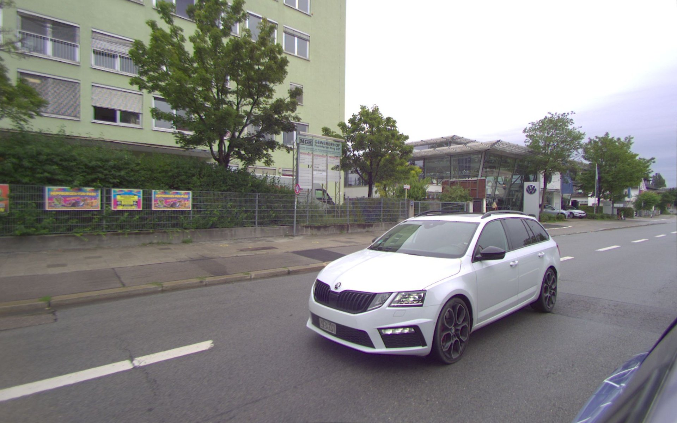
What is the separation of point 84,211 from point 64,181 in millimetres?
921

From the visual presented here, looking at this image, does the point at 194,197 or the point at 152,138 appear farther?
the point at 152,138

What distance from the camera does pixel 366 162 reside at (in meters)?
18.2

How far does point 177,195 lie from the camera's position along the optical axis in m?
11.6

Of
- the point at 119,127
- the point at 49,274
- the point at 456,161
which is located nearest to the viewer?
the point at 49,274

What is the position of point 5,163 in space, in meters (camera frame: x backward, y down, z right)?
(-8.89, -1.08, -8.33)

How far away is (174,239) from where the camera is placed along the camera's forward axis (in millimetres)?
11460

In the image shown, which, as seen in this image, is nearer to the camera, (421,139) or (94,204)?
(94,204)

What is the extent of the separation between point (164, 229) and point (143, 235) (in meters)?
0.62

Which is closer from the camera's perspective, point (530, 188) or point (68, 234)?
point (68, 234)

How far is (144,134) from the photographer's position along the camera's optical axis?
19.5 meters

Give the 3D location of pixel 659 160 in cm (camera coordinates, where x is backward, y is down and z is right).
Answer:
(-4721, -613, 4396)

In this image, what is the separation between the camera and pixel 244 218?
13.4m

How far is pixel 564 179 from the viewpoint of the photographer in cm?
3723

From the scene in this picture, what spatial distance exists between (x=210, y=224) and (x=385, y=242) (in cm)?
858

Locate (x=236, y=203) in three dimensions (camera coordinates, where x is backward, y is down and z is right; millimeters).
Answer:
(-13122, -150, -3666)

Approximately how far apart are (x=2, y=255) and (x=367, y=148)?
605 inches

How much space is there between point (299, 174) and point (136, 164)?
6659 millimetres

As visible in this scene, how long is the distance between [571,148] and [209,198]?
112 ft

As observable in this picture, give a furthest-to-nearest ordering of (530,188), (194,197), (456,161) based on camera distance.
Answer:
(456,161), (530,188), (194,197)

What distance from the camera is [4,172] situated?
9.05 m

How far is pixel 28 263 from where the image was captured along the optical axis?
25.5ft

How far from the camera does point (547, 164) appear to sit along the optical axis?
3523 centimetres
